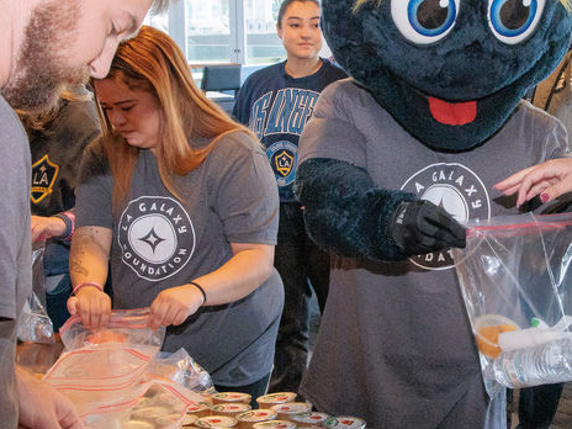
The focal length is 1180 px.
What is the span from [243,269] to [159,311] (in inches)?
11.7

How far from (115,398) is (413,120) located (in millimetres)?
837

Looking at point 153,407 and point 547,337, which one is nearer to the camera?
point 153,407

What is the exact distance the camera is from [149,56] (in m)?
2.61

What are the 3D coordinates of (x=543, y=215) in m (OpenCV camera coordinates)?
(0.47, 0.00, 2.15)

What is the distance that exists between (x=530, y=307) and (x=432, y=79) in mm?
459

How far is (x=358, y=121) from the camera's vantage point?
231 centimetres

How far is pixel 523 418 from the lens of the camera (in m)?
2.69

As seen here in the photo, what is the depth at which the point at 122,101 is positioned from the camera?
8.60 feet

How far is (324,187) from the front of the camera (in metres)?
2.20

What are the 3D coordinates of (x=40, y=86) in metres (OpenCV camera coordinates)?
(-0.25, -0.13, 1.22)

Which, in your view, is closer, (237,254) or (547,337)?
(547,337)

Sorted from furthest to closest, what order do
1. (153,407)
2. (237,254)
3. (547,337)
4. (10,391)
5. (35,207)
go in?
(35,207), (237,254), (547,337), (153,407), (10,391)

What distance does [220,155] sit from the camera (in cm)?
266

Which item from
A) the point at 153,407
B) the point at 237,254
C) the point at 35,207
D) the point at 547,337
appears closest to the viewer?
the point at 153,407

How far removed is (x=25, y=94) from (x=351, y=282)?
1.19 m

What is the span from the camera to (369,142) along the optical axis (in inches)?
90.5

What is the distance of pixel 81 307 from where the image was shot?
241 centimetres

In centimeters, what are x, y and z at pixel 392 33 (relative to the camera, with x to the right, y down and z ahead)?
(20, -33, 220)

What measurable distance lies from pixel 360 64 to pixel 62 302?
1.88 meters

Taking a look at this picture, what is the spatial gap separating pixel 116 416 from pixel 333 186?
2.21 feet

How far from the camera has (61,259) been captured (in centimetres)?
382
